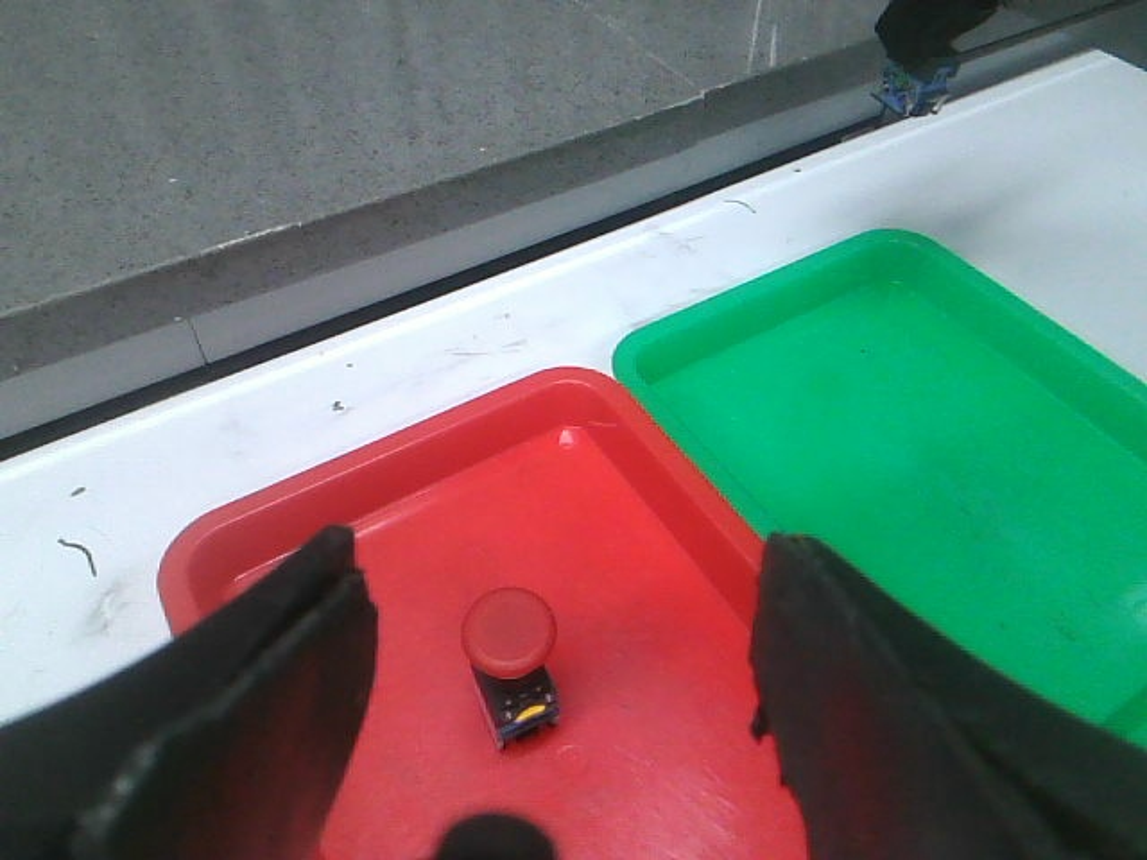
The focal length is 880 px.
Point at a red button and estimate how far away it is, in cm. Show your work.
Pixel: (508, 627)
Edges: (463, 633), (554, 633)
Apparent size = 554 − 463 = 91 px
Physical size ≈ 3.6 cm
Depth = focal length × physical size ÷ apparent size = 880 × 3.6 ÷ 91 = 34.8 cm
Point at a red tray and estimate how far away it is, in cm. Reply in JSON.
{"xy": [547, 488], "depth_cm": 49.5}
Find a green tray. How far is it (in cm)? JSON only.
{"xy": [879, 404], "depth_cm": 54.3}
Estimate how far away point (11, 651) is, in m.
0.430
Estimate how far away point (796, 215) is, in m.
0.684
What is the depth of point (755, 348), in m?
0.576
